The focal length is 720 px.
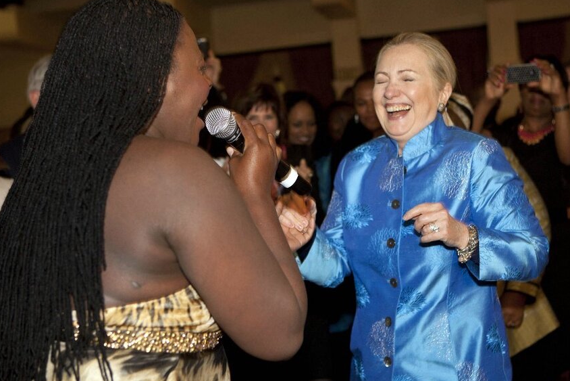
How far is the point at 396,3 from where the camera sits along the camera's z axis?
9908 mm

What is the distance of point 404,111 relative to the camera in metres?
2.02

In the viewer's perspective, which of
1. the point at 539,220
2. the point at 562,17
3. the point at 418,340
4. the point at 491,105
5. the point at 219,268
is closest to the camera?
the point at 219,268

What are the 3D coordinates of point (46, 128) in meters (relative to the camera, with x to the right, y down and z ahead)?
(-0.41, -0.11, 1.25)

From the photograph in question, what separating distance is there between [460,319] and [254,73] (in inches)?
357

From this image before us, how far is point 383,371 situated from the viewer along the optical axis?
6.29 feet

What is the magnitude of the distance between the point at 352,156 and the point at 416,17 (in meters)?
8.12

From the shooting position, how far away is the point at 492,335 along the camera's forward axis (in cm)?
189

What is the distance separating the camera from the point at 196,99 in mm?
1307

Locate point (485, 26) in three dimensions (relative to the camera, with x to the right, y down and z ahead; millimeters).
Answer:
(2714, -2225, 9716)

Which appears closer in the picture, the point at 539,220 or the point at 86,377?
the point at 86,377

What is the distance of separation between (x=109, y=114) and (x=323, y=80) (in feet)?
30.9

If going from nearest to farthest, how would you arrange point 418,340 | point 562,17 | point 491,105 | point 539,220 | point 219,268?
point 219,268, point 418,340, point 539,220, point 491,105, point 562,17

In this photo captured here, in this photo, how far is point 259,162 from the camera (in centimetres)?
138

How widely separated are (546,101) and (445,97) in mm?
1671

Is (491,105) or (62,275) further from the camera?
(491,105)

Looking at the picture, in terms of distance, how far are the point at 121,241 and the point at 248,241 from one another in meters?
0.21

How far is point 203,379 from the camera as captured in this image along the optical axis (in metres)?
1.33

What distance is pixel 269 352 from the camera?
4.11 ft

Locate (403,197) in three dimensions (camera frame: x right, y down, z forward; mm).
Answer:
(326, 19, 1968)

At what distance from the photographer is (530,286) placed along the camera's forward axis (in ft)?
8.84

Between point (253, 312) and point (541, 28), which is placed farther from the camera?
point (541, 28)

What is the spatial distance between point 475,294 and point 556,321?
1.16m
